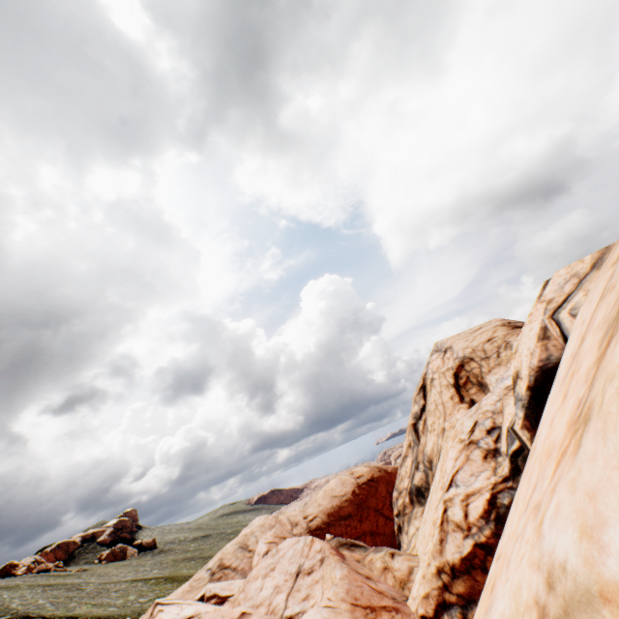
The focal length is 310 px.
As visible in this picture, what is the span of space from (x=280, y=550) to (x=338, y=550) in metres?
2.84

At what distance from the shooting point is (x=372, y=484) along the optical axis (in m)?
24.9

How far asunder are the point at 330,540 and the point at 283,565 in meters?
4.49

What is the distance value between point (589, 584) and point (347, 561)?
601 inches

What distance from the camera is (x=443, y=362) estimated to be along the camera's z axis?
18.2 m

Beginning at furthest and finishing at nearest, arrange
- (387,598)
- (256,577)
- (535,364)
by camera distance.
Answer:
(256,577) → (387,598) → (535,364)

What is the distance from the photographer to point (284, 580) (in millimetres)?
13078

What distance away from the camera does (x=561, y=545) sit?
1276mm

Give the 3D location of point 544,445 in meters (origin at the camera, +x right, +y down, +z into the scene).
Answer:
(2.09, 1.21, 2.75)

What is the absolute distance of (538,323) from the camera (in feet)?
26.2

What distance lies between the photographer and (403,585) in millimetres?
13062

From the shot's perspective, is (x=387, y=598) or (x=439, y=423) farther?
(x=439, y=423)

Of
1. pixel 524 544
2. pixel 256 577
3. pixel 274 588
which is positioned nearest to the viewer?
pixel 524 544

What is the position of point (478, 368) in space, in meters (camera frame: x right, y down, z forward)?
(8.53, 2.96, 15.65)

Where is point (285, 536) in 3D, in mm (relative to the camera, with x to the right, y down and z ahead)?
(-1778, 17015, 23219)

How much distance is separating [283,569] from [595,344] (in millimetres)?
16422

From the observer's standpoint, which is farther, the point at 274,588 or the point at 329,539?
the point at 329,539

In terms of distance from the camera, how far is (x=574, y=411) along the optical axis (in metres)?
1.85

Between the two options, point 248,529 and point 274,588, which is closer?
point 274,588

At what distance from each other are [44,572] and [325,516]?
74678 mm

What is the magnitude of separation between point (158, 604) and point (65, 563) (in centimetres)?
9568

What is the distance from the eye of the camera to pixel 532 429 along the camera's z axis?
8820 mm

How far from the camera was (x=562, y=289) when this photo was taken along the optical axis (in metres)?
6.71
